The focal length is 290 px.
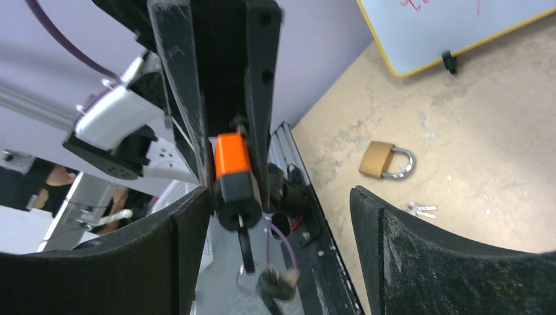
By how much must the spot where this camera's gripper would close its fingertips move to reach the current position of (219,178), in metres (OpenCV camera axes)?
(-0.031, -0.007, -0.004)

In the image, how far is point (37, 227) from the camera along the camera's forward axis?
2323mm

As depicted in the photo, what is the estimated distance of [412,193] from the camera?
45.9cm

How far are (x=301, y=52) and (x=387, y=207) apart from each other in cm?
66.9

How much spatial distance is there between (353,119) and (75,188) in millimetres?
1062

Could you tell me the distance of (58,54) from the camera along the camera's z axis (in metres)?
0.606

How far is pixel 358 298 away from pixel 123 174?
43.6 centimetres

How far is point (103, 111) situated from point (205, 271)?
2.067 ft

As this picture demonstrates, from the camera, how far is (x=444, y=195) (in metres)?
0.418

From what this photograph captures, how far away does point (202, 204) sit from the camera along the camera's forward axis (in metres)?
0.133

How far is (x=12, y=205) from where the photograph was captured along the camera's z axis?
986 mm

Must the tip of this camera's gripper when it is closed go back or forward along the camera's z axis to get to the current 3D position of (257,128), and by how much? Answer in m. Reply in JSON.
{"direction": "forward", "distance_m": 0.021}

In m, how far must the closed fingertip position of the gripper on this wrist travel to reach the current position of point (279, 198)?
0.427

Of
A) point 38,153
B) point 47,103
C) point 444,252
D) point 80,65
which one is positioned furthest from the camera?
point 38,153

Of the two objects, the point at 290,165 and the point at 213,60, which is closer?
the point at 213,60

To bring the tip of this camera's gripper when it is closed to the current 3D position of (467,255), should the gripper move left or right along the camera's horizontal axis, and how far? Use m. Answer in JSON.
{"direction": "right", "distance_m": 0.040}

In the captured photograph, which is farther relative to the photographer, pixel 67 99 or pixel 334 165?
pixel 67 99

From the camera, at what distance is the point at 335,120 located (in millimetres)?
682

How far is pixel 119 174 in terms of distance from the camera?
0.473 m

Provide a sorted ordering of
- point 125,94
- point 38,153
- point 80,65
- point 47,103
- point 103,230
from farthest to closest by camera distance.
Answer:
point 103,230 → point 38,153 → point 47,103 → point 80,65 → point 125,94

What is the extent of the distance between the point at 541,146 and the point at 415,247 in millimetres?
400

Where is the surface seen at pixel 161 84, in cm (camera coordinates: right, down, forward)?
(-12.8, -8.1, 29.9)

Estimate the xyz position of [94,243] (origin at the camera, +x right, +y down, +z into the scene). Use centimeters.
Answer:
(-5.1, 2.2, 7.5)

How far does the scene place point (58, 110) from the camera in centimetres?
68.7

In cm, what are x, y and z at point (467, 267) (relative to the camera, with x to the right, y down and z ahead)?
(3.6, 2.1, 5.5)

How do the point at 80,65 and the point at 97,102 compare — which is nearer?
the point at 97,102

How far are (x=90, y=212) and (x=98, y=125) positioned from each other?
3.085 feet
